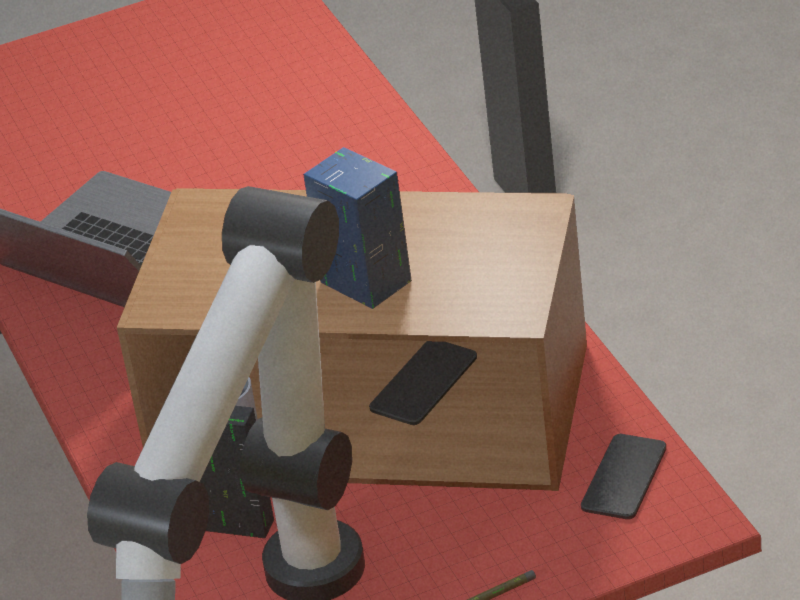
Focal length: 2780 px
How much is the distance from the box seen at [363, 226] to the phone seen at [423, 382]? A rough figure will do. 0.4m.
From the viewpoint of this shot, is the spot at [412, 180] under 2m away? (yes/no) No.
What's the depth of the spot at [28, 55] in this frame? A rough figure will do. 4.3m.
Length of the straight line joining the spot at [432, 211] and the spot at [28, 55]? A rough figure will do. 1.1m.
